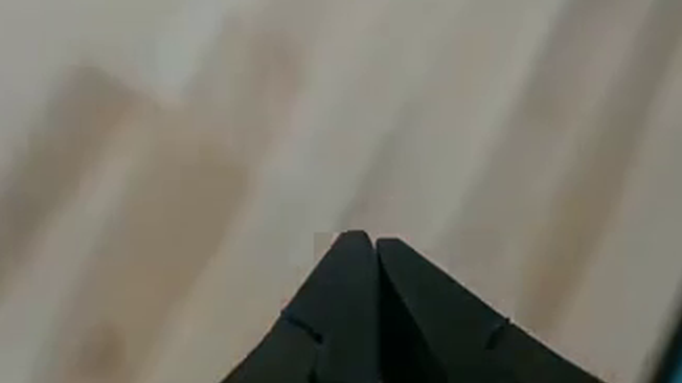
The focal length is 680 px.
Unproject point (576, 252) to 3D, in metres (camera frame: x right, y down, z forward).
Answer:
(0.116, 0.030, 0.342)

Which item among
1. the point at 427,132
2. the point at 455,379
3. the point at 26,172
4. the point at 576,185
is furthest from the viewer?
the point at 576,185

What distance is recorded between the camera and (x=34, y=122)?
258mm

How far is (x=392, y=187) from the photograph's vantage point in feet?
1.01

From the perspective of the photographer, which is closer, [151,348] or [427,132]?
[151,348]

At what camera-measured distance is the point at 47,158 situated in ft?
0.85

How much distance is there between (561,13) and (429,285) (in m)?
0.28

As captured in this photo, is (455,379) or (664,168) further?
(664,168)

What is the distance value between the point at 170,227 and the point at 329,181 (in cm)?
7.1

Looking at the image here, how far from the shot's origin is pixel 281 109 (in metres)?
0.29

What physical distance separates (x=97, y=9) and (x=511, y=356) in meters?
0.24

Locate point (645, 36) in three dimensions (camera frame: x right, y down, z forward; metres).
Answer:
(0.155, -0.079, 0.344)

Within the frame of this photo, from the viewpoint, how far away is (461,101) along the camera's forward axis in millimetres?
315

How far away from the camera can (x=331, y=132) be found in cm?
29.6

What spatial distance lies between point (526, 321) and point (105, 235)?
201 mm

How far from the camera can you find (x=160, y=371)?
28.2 centimetres

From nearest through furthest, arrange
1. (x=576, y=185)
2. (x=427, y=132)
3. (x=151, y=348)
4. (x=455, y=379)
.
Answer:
(x=455, y=379) → (x=151, y=348) → (x=427, y=132) → (x=576, y=185)

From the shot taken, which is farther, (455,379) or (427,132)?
(427,132)

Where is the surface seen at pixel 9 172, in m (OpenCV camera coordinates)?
(-0.128, -0.007, 0.257)

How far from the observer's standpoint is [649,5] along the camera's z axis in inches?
13.52

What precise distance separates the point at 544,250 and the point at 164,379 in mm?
187

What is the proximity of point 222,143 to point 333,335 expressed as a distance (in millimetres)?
217

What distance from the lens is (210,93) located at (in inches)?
10.95
